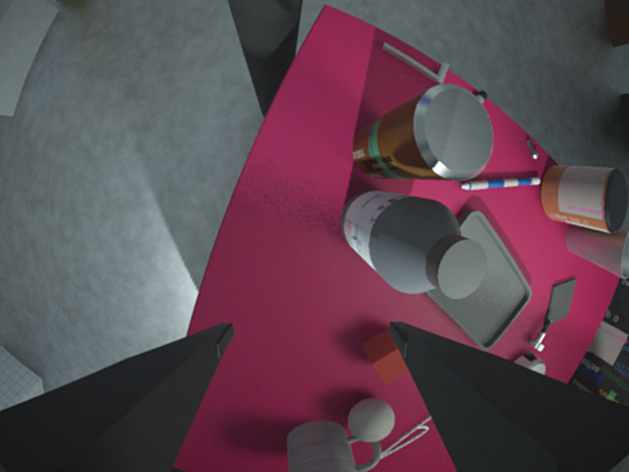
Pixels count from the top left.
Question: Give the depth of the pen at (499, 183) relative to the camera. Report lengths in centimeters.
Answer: 26.8 centimeters.

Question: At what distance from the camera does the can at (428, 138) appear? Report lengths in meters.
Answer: 0.124 meters.

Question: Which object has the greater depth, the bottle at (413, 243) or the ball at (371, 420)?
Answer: The ball.

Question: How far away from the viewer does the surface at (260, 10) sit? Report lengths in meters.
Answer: 0.226 meters.

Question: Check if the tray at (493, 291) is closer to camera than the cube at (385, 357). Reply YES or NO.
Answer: NO.

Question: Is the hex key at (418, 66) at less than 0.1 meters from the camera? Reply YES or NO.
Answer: NO.

